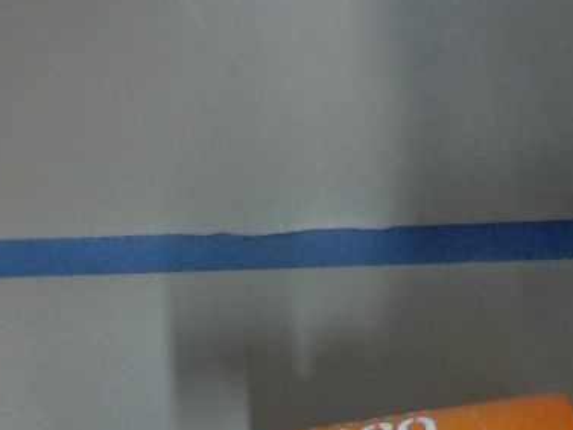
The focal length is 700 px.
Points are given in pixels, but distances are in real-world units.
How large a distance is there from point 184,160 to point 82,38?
0.041 m

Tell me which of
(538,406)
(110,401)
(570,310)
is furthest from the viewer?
(110,401)

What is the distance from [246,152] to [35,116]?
2.24 inches

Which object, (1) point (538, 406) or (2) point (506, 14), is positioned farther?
(2) point (506, 14)

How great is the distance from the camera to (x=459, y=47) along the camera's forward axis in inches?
7.01

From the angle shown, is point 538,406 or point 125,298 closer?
point 538,406

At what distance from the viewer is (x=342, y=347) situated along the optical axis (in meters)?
0.182

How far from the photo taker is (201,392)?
0.188m

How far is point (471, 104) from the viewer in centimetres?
17.7

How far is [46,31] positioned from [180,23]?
0.036 metres

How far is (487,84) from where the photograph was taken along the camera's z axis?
0.177 meters

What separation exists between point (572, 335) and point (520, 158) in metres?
0.047

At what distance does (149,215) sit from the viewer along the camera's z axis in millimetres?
191

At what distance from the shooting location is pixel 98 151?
0.193 m

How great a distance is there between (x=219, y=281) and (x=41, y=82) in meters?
0.070

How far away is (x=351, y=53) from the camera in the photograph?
183 mm

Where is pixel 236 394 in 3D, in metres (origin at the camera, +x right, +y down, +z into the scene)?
(-0.013, 0.048, 0.187)

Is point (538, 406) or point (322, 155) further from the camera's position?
point (322, 155)

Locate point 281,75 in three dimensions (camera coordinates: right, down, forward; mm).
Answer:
(-1, -36, 186)

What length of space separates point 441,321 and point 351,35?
3.02 inches

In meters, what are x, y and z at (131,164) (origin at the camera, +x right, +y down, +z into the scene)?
(-0.040, -0.013, 0.192)

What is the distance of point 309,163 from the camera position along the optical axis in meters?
0.184

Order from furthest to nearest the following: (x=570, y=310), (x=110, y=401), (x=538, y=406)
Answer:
(x=110, y=401) → (x=570, y=310) → (x=538, y=406)
